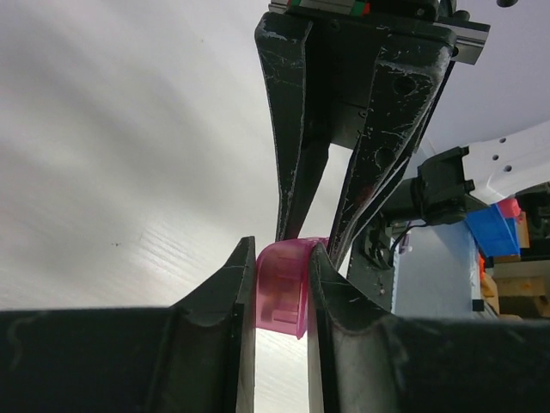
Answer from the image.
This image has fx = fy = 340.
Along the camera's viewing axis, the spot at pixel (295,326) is 13.6 cm out.
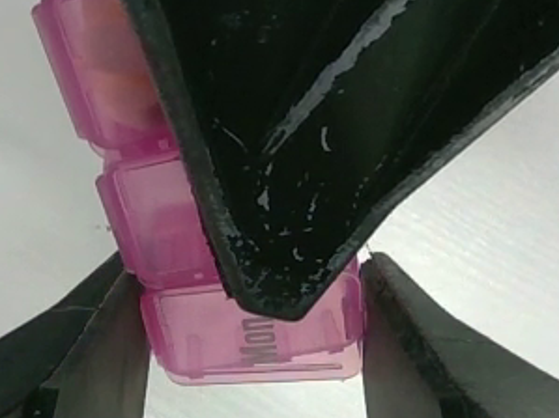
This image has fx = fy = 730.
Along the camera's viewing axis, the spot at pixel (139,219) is 11.5 cm out.
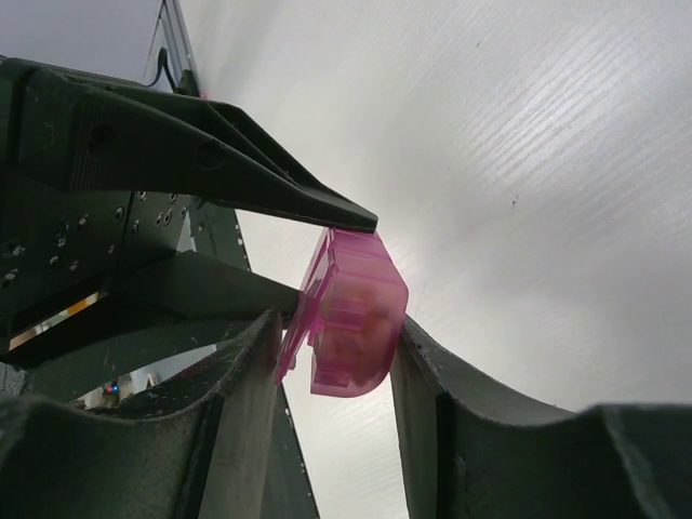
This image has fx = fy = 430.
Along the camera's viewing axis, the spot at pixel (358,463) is 30.3 cm out.
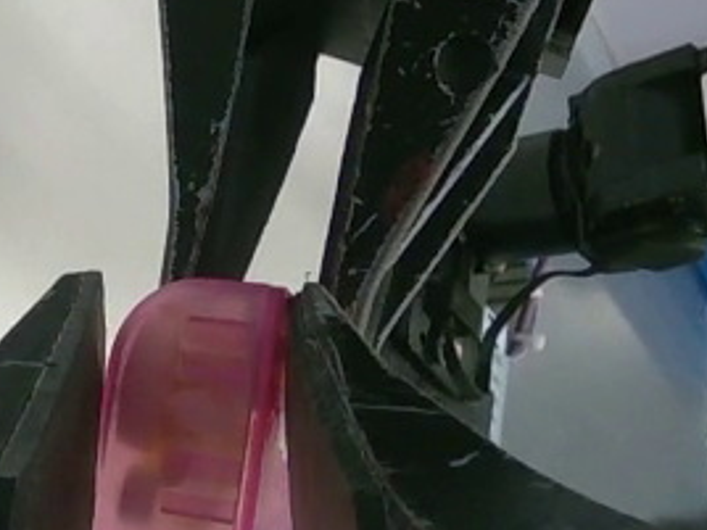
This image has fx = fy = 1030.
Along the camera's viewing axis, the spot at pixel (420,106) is 14.9 cm out.
